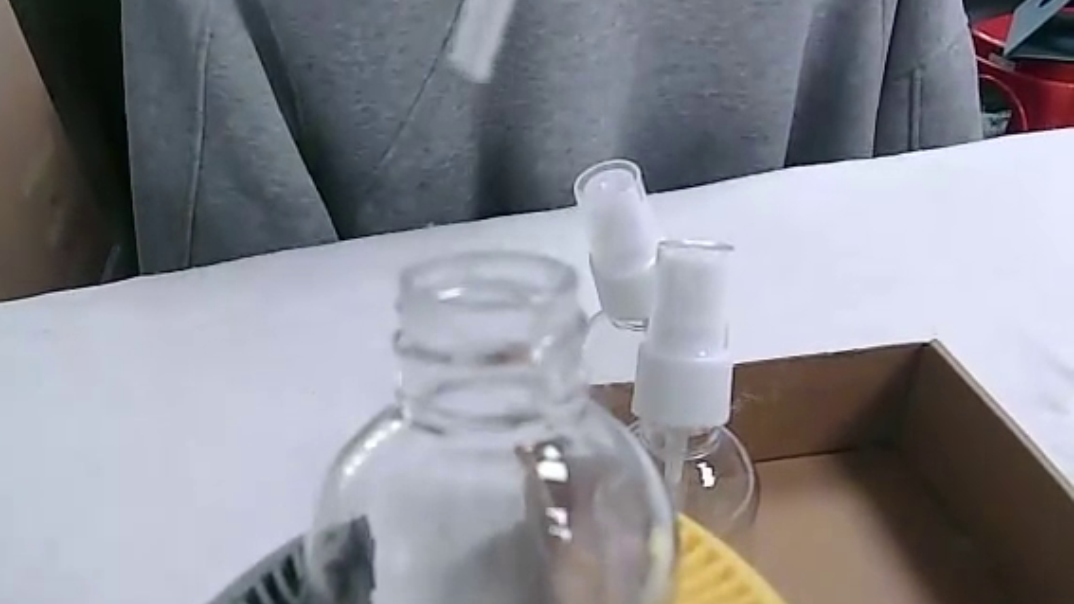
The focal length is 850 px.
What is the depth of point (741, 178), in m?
0.522
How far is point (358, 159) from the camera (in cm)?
52.8
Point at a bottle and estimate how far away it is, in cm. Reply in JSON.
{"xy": [491, 544], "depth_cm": 11.8}
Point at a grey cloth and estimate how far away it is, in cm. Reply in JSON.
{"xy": [705, 42], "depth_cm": 50.9}
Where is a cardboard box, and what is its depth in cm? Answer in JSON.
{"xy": [915, 525], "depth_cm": 31.7}
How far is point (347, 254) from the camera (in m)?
0.485
